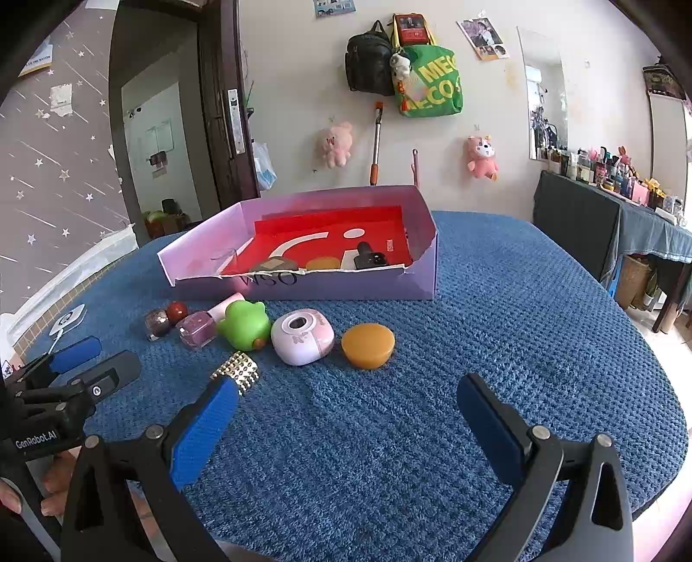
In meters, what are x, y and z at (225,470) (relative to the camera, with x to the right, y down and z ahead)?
(-0.072, 0.101, 0.122)

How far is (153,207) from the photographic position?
365.0cm

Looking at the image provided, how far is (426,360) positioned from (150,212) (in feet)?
17.253

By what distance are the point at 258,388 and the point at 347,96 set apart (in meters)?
1.416

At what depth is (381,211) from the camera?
0.409 metres

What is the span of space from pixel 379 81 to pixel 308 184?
27.23 inches

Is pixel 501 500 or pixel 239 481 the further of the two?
pixel 239 481

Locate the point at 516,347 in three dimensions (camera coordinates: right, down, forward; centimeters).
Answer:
(13.4, 3.7, 17.6)

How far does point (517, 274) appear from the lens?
0.265 m

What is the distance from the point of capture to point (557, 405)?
12.5 cm

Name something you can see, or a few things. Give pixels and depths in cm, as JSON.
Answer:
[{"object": "green toy", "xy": [243, 325], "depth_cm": 19.8}, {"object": "pale pink oval case", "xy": [303, 340], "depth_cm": 18.4}, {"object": "gold studded tube", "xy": [237, 372], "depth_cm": 16.4}, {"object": "orange disc", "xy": [368, 346], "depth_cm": 18.1}, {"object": "lilac box", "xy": [303, 285], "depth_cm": 24.7}]

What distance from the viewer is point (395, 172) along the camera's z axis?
1260 mm

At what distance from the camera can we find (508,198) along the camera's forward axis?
1.221 m

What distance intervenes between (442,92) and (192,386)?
134.8 cm

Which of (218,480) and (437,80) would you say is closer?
(218,480)

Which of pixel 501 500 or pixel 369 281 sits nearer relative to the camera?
pixel 501 500

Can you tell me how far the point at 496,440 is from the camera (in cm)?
6.7

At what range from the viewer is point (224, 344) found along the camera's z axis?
0.220 meters
